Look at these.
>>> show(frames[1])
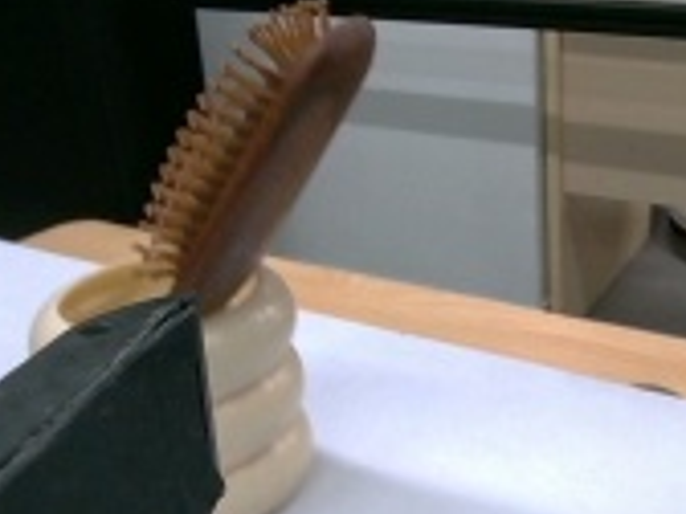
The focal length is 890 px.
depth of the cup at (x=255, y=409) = 37 cm
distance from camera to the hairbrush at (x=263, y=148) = 30 cm
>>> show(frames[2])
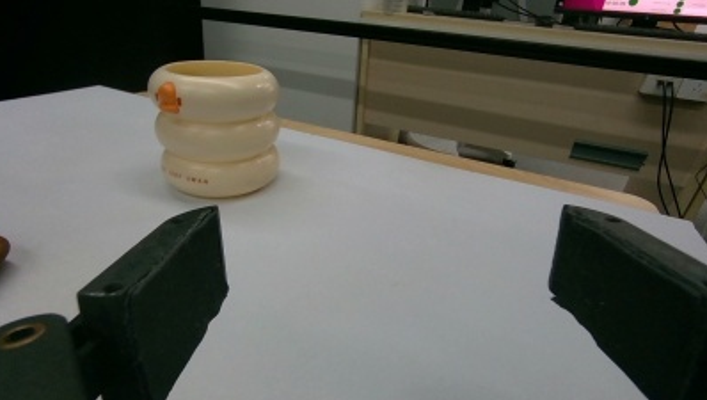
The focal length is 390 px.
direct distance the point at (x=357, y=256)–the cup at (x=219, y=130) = 14 cm
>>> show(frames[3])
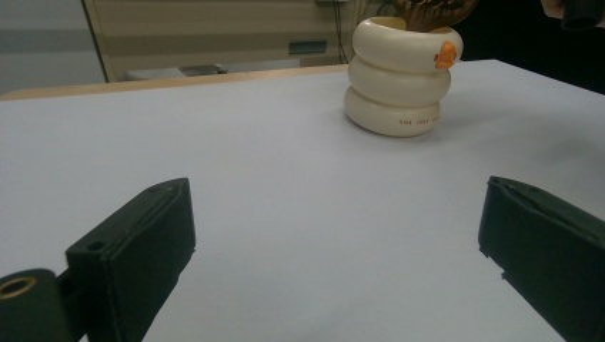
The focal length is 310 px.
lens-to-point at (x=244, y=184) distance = 24 cm
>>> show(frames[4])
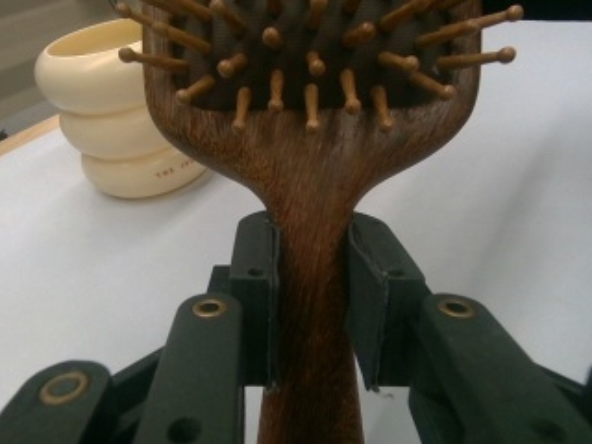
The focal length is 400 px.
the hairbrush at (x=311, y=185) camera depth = 8 cm
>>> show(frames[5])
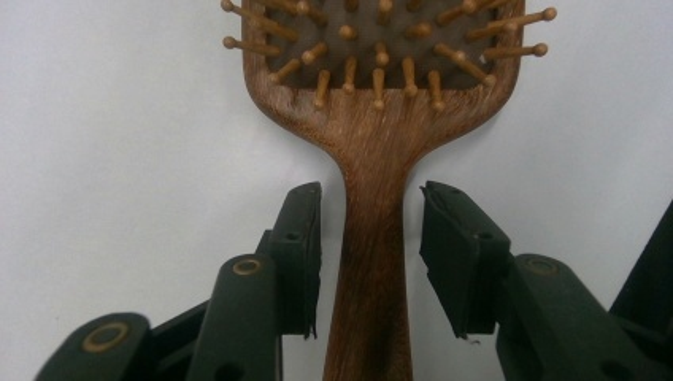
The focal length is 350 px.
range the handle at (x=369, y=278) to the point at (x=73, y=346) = 7 cm
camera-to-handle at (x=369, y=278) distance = 10 cm
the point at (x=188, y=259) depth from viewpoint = 12 cm
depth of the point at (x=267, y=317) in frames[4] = 7 cm
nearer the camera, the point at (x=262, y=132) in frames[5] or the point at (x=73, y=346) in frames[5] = The point at (x=73, y=346) in frames[5]
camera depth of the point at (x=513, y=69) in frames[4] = 37 cm
